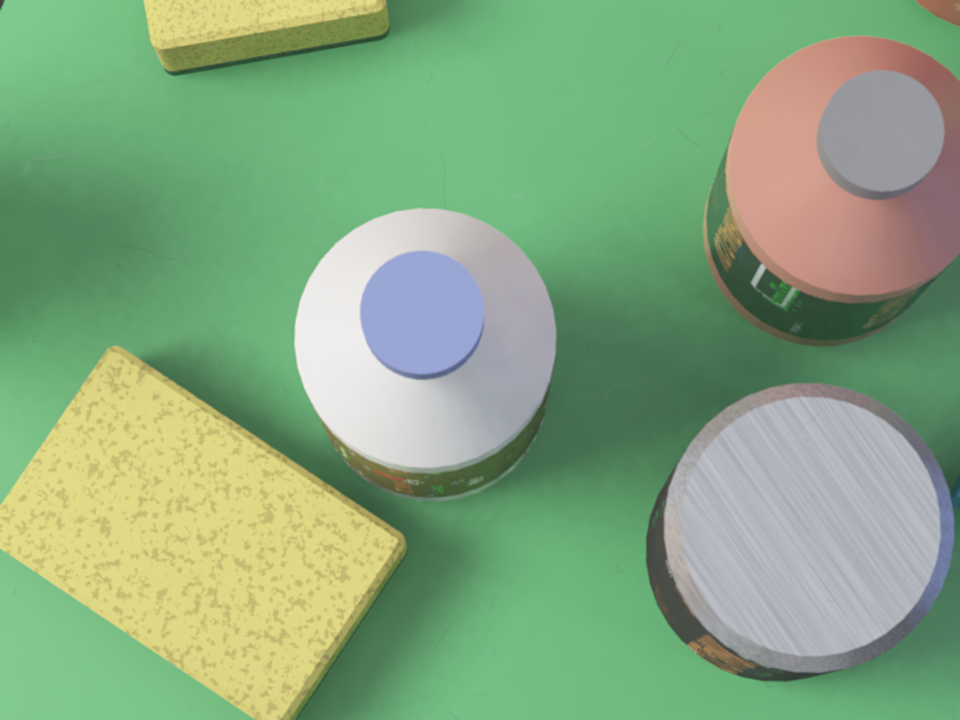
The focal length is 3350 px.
**Where along the depth axis is the surface at (x=892, y=678), counting from the camera? Give it in m. No need to be exact. Digits only.**
0.95

**What's the depth to the can @ (x=800, y=534)? Give it in m. No need to be exact. Digits only.**
0.85

**Estimate depth: the bottle @ (x=838, y=191). Give it in m. No need to be exact. Digits only.**
0.83

**What's the straight distance from the bottle @ (x=838, y=191) over to the can @ (x=800, y=534)? Give it in m. No need to be exact. Digits only.**
0.09

**What's the range from the camera to the surface at (x=787, y=644)? Give it in m. No need to be exact. Digits only.**
0.85

